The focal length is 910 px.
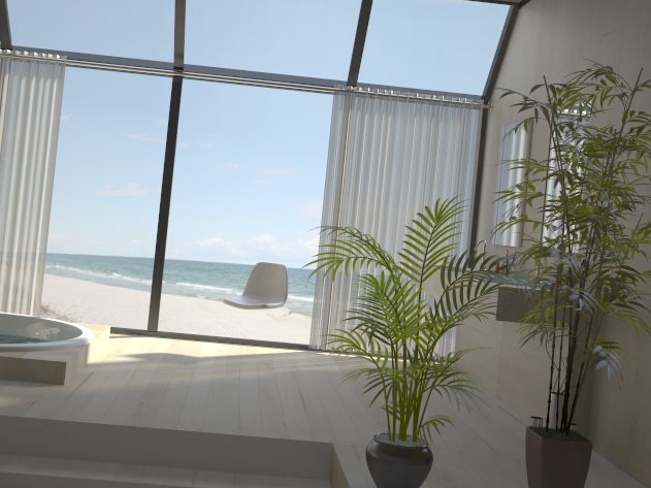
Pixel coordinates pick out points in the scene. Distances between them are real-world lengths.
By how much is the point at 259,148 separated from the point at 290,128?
2.30 ft

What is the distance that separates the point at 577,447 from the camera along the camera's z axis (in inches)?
141

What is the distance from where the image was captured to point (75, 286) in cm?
1683

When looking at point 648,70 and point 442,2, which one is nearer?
point 648,70

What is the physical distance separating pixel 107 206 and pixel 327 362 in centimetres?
1110

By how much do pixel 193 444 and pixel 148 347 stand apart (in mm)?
2478

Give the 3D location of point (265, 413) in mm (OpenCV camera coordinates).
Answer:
(-312, 874, 4774)

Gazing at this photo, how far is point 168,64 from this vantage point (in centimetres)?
711

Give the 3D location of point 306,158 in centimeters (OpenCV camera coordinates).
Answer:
(-36, -164, 1744)

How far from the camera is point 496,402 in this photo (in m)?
5.79

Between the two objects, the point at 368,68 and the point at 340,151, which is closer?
the point at 340,151

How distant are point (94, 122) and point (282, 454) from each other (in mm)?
13557

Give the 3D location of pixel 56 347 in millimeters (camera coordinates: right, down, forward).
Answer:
(-1570, 600, 5314)

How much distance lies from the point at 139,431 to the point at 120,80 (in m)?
13.6

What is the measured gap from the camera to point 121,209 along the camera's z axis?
17015 mm

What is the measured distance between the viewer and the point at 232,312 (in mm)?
17456

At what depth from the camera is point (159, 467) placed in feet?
13.7

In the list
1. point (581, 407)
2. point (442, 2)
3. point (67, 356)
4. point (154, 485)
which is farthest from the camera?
point (442, 2)

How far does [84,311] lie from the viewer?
16.9 metres

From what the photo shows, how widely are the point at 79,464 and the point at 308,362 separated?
273cm

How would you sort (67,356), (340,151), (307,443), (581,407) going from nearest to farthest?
(307,443) → (581,407) → (67,356) → (340,151)

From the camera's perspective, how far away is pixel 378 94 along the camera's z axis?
7119 millimetres

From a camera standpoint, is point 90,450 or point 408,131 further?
point 408,131
